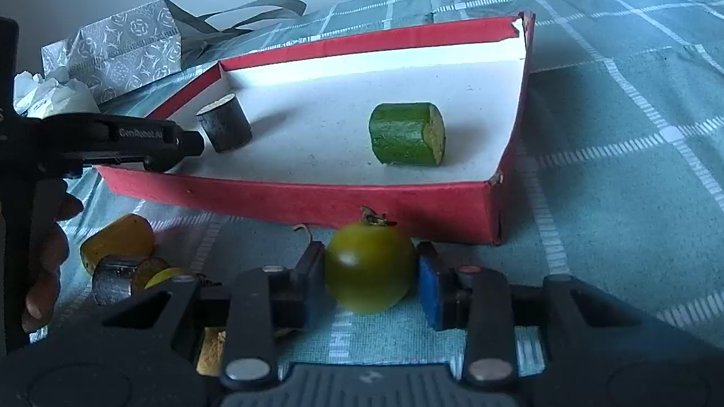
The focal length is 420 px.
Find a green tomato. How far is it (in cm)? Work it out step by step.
Position in the image: (370, 274)
Edges: (331, 296), (408, 235)
Span in pixels = sqrt((408 - 331)^2 + (296 - 235)^2) = 98 px
Physical span ≈ 3.2 cm
Depth = focal length * physical span / span in pixels = 420 * 3.2 / 98 = 13.7 cm
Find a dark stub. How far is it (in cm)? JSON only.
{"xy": [117, 285], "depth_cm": 16.5}
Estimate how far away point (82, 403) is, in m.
0.04
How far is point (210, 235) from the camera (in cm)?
23.0
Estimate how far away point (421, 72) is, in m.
0.32
